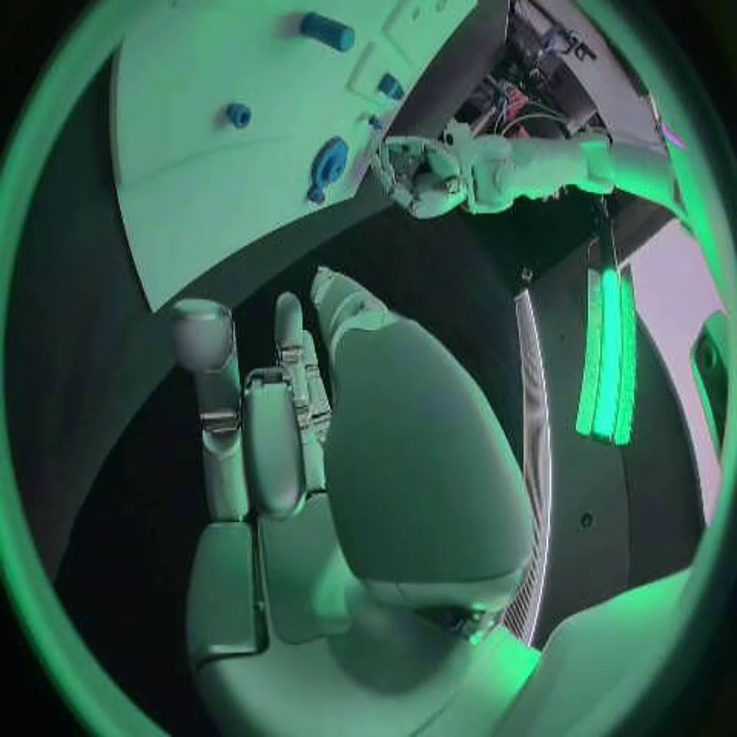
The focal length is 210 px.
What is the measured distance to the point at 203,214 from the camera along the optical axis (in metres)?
0.127

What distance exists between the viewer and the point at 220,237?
16.8 cm

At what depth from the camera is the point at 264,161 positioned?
0.148 metres

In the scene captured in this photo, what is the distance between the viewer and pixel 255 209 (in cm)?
18.8

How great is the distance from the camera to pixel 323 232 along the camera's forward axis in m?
0.399

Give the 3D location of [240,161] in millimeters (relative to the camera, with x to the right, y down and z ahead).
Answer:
(-105, -142, 125)

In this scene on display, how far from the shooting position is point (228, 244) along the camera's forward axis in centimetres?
18.6

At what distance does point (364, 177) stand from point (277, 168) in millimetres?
260

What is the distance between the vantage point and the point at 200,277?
179 mm

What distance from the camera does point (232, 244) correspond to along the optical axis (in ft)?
0.635

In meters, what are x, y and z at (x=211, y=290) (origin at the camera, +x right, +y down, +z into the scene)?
(-0.189, -0.076, 0.210)

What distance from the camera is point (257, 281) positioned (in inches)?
11.87

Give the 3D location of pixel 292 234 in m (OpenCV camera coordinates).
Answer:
(-0.116, -0.176, 0.302)

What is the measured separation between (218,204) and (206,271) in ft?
0.228

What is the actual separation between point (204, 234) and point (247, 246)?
0.081m
